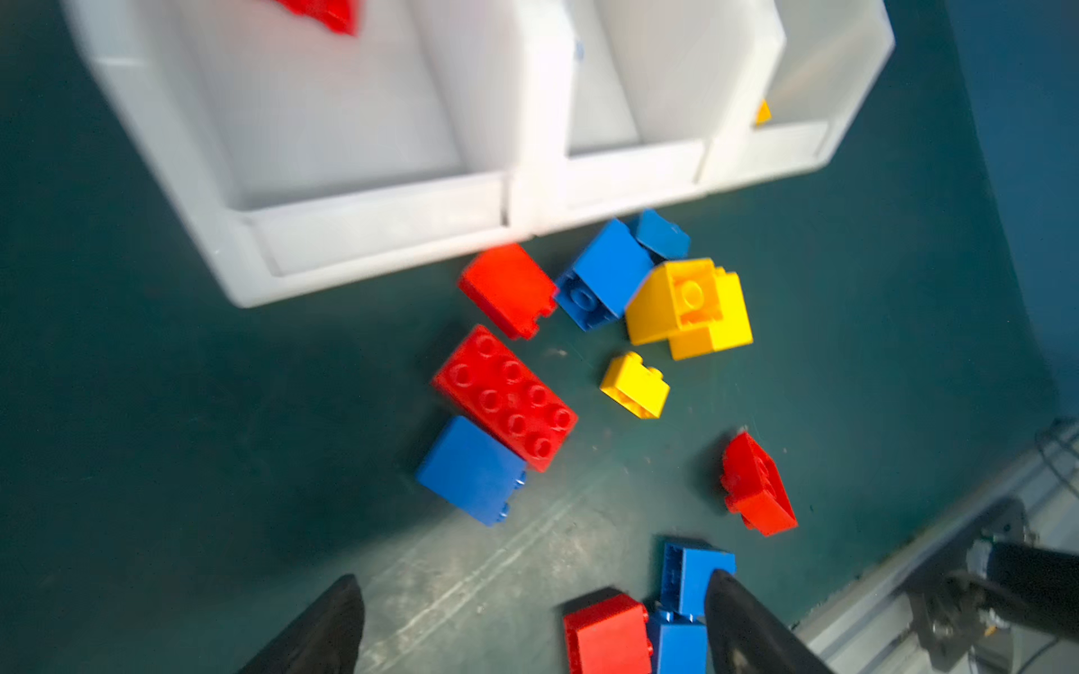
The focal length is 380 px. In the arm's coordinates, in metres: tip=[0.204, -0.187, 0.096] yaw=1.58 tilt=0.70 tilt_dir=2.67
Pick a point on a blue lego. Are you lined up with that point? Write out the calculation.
Blue lego: pixel (469, 469)
Where the gripper would land, going straight down: (465, 515)
Error right in the image ≈ 0.001 m
Error up in the image ≈ 0.018 m
Image right, in the arm's axes = (cos(yaw), sin(yaw)) = (cos(1.58), sin(1.58)) = (-0.009, 1.000)
Image up, in the arm's axes = (-sin(yaw), cos(yaw)) = (-1.000, -0.009)
Move = error right · image right + error up · image up = 0.001 · (-0.009, 1.000) + 0.018 · (-1.000, -0.009) = (-0.018, 0.001) m
New position = tip + move = (0.204, -0.187) + (-0.018, 0.001) = (0.186, -0.186) m
Length of the move = √((-0.018)² + 0.001²) = 0.018 m
Lined up (within 0.02 m)? 0.018 < 0.02, so yes
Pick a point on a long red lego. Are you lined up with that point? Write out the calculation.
Long red lego: pixel (504, 397)
Where the gripper would land, going straight down: (465, 515)
Error right in the image ≈ 0.015 m
Error up in the image ≈ 0.047 m
Image right, in the arm's axes = (cos(yaw), sin(yaw)) = (cos(1.58), sin(1.58)) = (-0.009, 1.000)
Image up, in the arm's axes = (-sin(yaw), cos(yaw)) = (-1.000, -0.009)
Move = error right · image right + error up · image up = 0.015 · (-0.009, 1.000) + 0.047 · (-1.000, -0.009) = (-0.047, 0.015) m
New position = tip + move = (0.204, -0.187) + (-0.047, 0.015) = (0.157, -0.172) m
Length of the move = √((-0.047)² + 0.015²) = 0.049 m
Lined up (within 0.02 m)? 0.049 ≥ 0.02, so no
